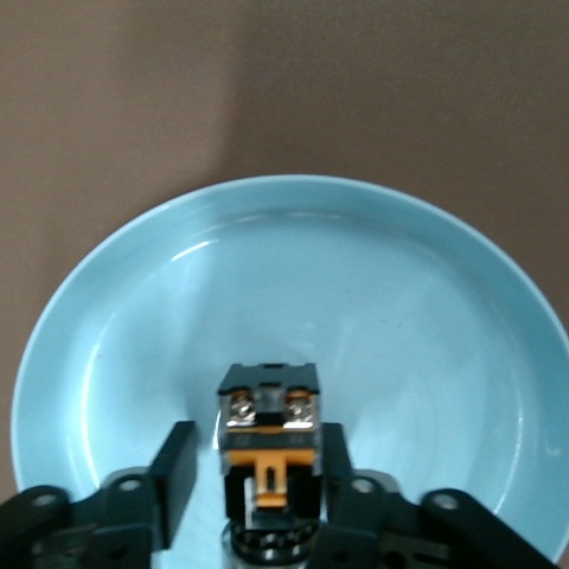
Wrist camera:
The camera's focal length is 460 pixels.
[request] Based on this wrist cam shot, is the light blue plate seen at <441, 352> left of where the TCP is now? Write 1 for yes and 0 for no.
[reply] 0
